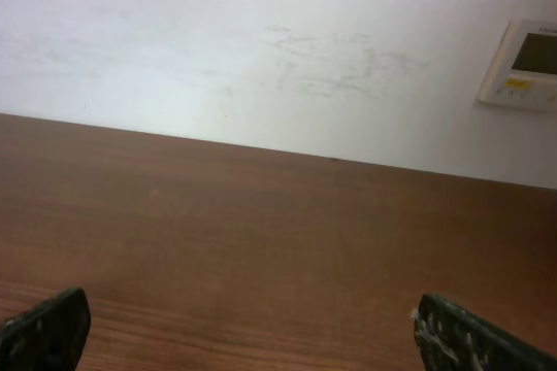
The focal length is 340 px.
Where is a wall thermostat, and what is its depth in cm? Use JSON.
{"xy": [536, 64], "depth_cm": 51.8}
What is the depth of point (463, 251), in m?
0.419
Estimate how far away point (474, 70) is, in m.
0.537
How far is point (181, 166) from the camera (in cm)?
53.1
